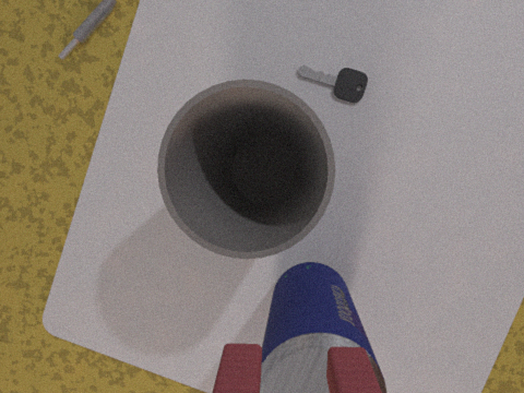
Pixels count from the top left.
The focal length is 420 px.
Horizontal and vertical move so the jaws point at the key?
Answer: About 3.6 centimetres right and 9.0 centimetres up.
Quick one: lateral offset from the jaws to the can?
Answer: 0.6 centimetres right, roughly.
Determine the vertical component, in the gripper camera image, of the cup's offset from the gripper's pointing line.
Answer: Go 3.3 centimetres up.
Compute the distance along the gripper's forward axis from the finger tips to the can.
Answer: 4.9 centimetres or so.
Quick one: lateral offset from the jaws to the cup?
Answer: I'd say 2.7 centimetres left.
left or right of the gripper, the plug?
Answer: It's left for the plug.
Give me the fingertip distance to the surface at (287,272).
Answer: 17.0 centimetres in a straight line.
